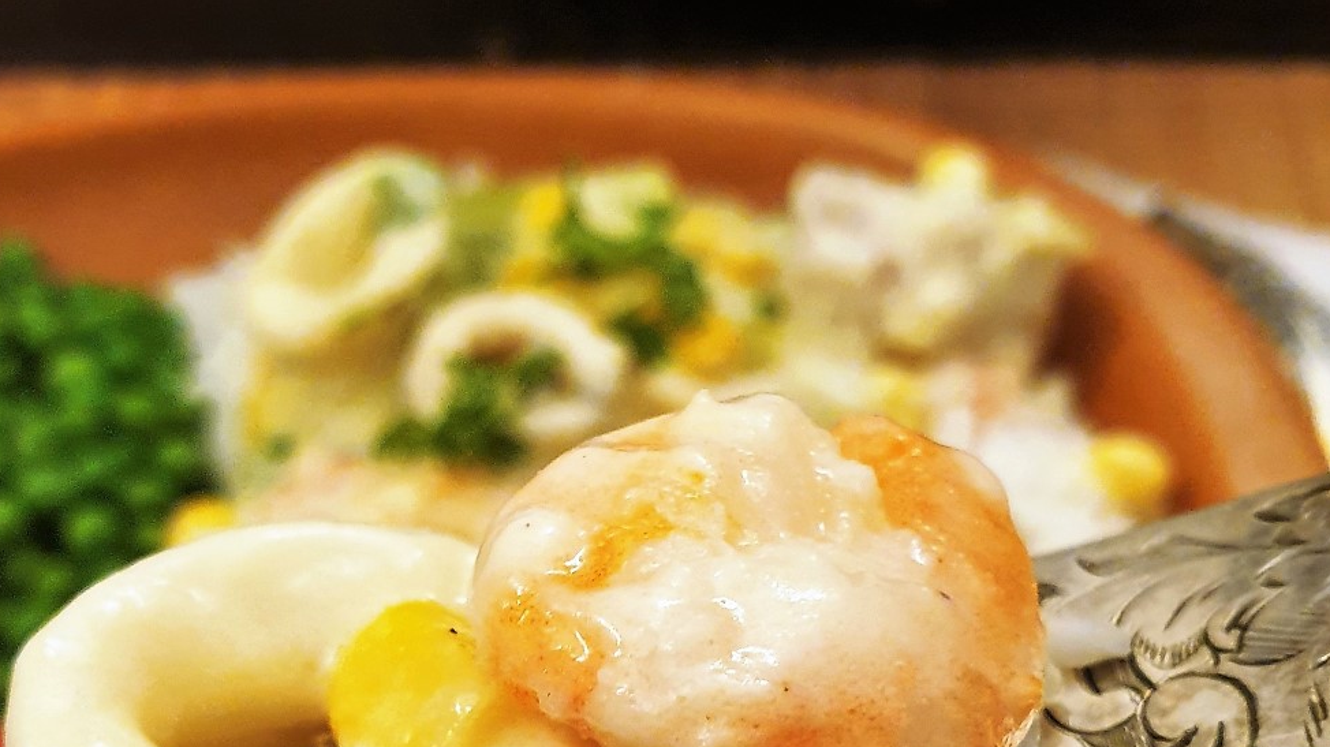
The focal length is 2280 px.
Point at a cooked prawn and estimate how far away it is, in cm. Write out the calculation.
Pixel: (770, 611)
Opposite edges: (481, 552), (1041, 660)
Span in the image = sqrt((1041 - 481)**2 + (660 - 552)**2) = 570 px
True span ~ 3.3 cm
Distance from the camera = focal length * true span / span in the image = 2280 * 3.3 / 570 = 13.2 cm
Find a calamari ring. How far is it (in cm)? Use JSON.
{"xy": [256, 705], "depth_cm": 14.4}
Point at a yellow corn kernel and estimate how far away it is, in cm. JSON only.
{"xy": [417, 693], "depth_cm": 13.6}
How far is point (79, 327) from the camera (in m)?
0.268
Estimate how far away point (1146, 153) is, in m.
0.299
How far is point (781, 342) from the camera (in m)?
0.270
